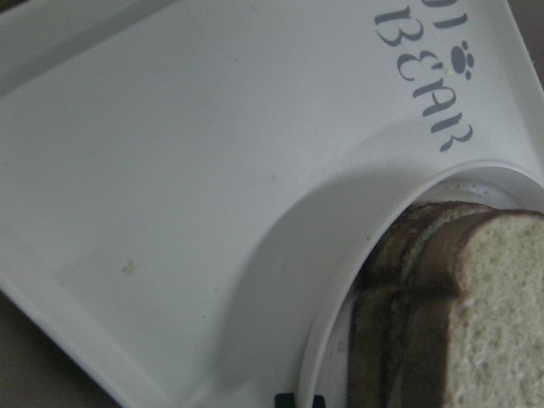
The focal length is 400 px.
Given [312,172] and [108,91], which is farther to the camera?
[312,172]

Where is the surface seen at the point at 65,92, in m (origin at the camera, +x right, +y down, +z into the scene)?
(-0.065, -0.036, 0.123)

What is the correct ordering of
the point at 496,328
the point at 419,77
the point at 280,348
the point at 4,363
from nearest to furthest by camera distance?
the point at 4,363 < the point at 496,328 < the point at 280,348 < the point at 419,77

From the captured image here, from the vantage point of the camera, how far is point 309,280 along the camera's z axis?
0.166 m

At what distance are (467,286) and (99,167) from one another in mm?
127

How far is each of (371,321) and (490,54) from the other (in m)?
0.165

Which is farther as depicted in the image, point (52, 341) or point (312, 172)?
point (312, 172)

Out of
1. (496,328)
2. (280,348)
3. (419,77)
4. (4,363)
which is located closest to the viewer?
(4,363)

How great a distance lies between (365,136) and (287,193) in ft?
0.157

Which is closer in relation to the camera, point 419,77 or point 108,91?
point 108,91

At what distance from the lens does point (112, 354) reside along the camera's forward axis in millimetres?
129

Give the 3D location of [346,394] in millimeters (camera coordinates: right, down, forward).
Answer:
(30, 76, 160)

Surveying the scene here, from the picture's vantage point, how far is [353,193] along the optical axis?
6.89 inches

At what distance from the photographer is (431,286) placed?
0.456 feet

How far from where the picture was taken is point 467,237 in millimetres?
134

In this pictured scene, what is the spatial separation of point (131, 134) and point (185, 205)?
0.098 ft

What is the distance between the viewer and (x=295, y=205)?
0.161 m

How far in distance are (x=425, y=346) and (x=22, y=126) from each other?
14.7 centimetres

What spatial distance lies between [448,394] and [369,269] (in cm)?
5.2

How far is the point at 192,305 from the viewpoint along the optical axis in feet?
0.467

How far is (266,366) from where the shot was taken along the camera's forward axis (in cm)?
15.6

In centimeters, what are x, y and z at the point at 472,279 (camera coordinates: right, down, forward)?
(6.7, 2.5, 13.3)

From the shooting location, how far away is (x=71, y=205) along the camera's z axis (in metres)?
0.124
